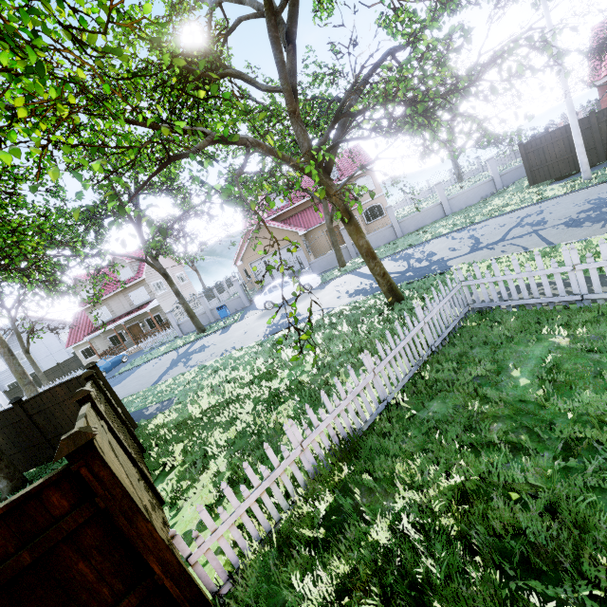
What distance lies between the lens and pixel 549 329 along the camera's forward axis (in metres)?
5.14

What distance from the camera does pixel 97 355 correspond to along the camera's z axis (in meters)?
31.2

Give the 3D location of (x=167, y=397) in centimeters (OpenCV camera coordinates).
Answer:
(-535, 371, 1192)

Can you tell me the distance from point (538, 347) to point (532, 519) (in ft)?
10.3

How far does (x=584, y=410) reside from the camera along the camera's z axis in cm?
360

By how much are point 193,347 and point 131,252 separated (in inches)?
713

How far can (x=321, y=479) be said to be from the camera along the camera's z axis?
417 centimetres

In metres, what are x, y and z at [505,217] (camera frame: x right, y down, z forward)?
(9.67, -4.12, 14.56)

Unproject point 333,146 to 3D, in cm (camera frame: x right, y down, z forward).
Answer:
(74, -389, 752)

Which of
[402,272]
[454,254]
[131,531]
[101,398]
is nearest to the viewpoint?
[131,531]

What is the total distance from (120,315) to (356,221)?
3050cm

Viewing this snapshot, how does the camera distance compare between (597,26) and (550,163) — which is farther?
(597,26)

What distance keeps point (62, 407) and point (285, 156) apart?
1067 centimetres

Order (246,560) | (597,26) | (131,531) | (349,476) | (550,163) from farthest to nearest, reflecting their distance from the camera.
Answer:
(597,26)
(550,163)
(349,476)
(246,560)
(131,531)

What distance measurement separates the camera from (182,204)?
21.1 metres

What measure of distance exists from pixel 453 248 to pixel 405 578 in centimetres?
1330

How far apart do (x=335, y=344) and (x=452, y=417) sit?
4774 mm

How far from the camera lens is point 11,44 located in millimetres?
3145

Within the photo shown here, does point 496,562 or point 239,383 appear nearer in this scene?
point 496,562

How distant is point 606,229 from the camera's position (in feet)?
27.5

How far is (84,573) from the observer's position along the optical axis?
2773mm

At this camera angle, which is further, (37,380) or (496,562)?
(37,380)

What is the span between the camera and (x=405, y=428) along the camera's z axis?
14.9ft
